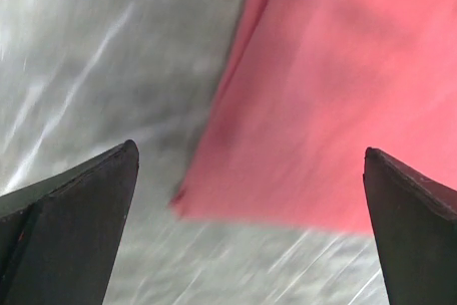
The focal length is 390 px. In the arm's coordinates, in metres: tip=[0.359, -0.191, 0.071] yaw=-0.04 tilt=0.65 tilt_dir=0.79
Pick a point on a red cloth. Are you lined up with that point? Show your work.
Red cloth: at (412, 24)
Going straight down, the gripper lands at: (200, 98)
Offset right in the image ≈ 0.115 m
Offset up in the image ≈ 0.033 m
Image right, in the arm's axes = (cos(yaw), sin(yaw)) = (cos(-0.04), sin(-0.04)) = (0.999, -0.040)
Image up, in the arm's axes = (-sin(yaw), cos(yaw)) = (0.040, 0.999)
Move = offset right × image right + offset up × image up = 0.115 × (0.999, -0.040) + 0.033 × (0.040, 0.999) = (0.116, 0.028) m
Target = tip + move = (0.359, -0.191) + (0.116, 0.028) = (0.475, -0.163) m
Length of the move = √(0.116² + 0.028²) = 0.119 m
Lined up (within 0.02 m)? 0.119 ≥ 0.02, so no
